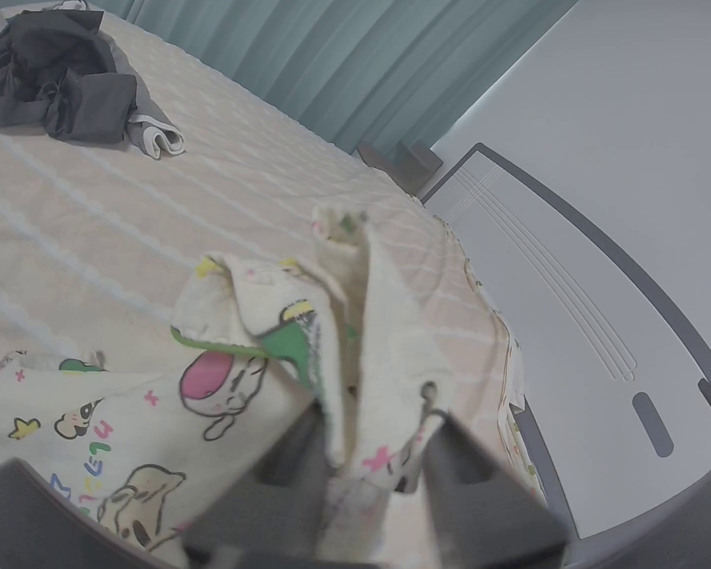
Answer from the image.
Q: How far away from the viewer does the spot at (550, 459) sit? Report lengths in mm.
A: 452
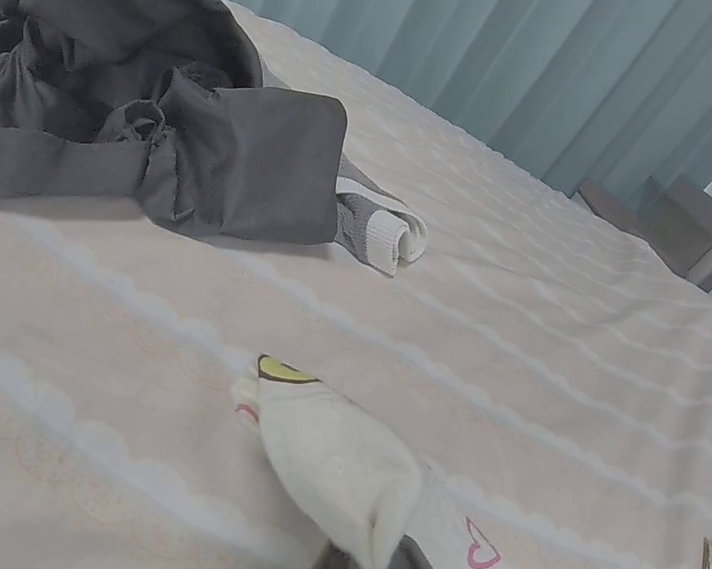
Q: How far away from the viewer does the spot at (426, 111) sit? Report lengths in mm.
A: 936
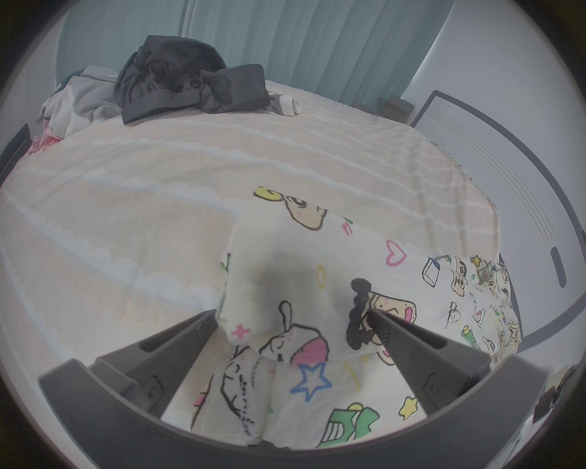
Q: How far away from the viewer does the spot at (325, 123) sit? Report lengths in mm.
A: 351
